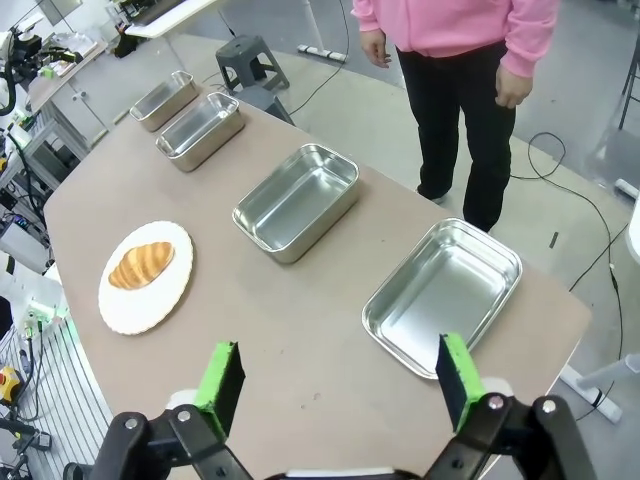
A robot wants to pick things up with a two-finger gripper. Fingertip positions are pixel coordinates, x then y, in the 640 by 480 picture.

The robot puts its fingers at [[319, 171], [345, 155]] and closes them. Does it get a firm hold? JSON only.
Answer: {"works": true}

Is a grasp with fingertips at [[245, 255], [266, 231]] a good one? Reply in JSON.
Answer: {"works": true}

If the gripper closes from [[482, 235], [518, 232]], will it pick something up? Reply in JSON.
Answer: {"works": false, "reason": "finger_hits_object"}

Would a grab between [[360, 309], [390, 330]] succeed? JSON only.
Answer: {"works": false, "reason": "off_balance"}

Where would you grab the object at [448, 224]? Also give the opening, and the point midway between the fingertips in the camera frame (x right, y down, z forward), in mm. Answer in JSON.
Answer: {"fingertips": [[416, 235], [444, 259]], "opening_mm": 51, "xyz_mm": [143, 0, 458]}

